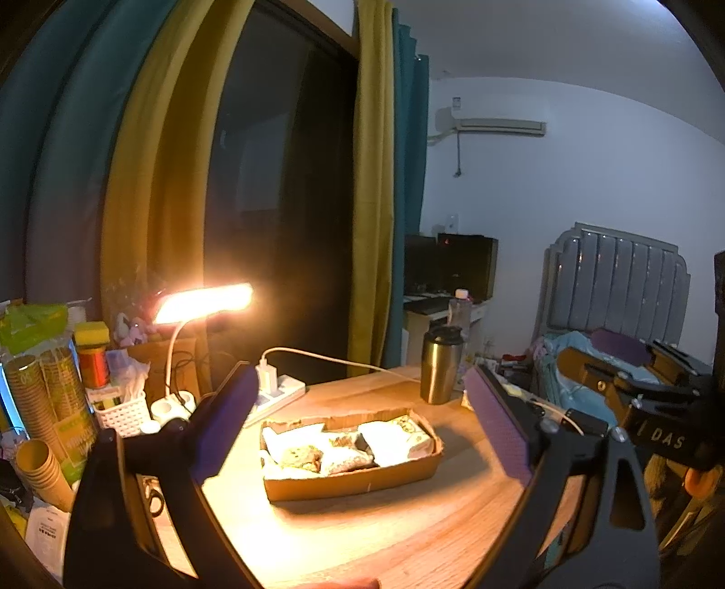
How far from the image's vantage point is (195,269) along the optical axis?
52.2cm

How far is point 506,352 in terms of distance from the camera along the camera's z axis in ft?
6.635

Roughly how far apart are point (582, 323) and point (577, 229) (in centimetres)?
72.2

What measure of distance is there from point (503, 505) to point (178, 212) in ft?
2.666

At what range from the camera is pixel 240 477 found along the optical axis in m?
0.328

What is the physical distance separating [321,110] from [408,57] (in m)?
0.794

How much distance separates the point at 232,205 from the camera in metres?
0.827

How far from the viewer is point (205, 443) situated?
66 millimetres

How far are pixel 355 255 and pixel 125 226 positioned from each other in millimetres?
823

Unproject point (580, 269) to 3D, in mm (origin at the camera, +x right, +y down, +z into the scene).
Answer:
(1666, -179, 1610)

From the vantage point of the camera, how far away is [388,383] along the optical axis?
67.0cm

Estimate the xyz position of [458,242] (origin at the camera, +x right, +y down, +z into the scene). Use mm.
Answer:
(706, -363, 1889)

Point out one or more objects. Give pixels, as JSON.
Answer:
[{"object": "wooden table", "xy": [407, 534]}]

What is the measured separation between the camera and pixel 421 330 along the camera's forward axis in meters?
1.392

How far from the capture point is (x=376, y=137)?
1.019m

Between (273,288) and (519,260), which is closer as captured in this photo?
(273,288)

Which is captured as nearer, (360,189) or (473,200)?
(360,189)

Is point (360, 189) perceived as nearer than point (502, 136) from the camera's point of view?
Yes
